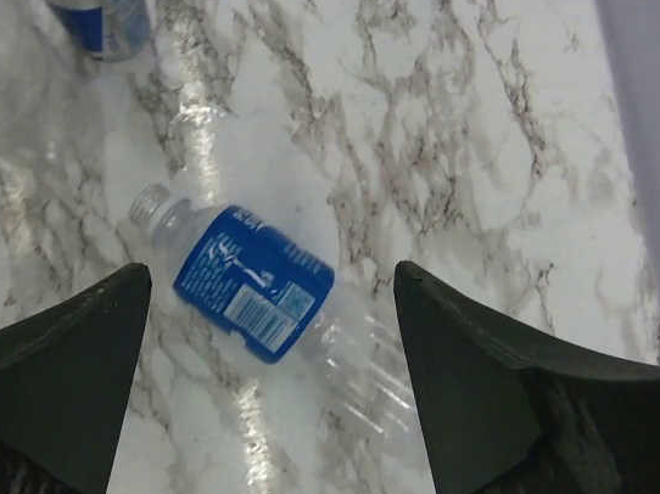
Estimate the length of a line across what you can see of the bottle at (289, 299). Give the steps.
Actual span ≈ 6.0 cm
Edges: (252, 351), (318, 259)
Apparent span = √((318 - 252)² + (351 - 259)²) = 113 px
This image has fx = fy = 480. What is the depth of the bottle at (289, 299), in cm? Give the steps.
Distance = focal length × actual span / apparent span = 480 × 6.0 / 113 = 25.5 cm
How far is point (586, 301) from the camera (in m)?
0.331
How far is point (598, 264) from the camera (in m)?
0.336
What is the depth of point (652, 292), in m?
0.340
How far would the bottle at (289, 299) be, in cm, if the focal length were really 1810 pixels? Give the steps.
Distance = focal length × actual span / apparent span = 1810 × 6.0 / 113 = 96.1 cm
